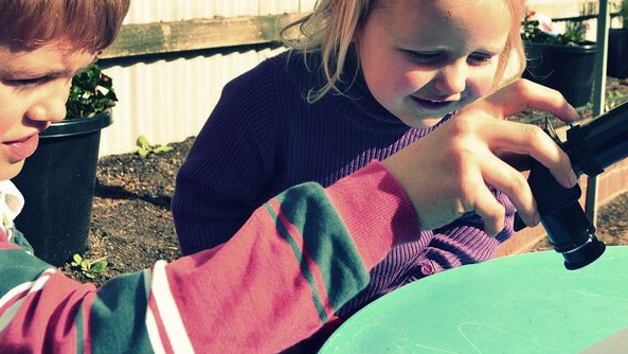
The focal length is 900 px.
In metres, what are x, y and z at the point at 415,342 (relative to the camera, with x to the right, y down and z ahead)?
(0.15, 0.25, 1.35)

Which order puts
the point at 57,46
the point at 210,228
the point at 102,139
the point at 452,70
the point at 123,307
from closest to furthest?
the point at 123,307 → the point at 57,46 → the point at 452,70 → the point at 210,228 → the point at 102,139

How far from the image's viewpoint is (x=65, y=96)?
111 centimetres

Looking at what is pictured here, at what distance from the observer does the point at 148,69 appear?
4.20 meters

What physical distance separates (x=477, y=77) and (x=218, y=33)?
2989 millimetres

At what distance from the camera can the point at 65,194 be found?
122 inches

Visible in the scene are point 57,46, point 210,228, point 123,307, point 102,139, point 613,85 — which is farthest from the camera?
point 613,85

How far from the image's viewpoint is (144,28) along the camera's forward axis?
4.01 metres

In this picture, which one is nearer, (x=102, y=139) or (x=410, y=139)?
(x=410, y=139)

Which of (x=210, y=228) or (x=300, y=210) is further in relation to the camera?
(x=210, y=228)

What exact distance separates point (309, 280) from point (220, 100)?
3.55 feet

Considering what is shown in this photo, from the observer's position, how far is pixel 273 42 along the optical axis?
4.77 m

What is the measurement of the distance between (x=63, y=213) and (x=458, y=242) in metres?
1.64

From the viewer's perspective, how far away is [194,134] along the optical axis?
450 centimetres

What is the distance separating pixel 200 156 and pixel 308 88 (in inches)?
10.3

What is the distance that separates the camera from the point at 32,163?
306cm

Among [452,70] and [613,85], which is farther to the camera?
[613,85]

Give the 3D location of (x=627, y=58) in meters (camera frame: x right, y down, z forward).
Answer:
(2.80, -1.05, 7.87)

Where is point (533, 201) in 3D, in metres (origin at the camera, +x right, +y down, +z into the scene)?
(0.24, 0.03, 0.97)

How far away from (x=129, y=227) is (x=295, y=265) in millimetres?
2646

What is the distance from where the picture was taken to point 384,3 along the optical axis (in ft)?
5.23

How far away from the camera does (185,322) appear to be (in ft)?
2.80

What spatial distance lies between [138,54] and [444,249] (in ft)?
8.04
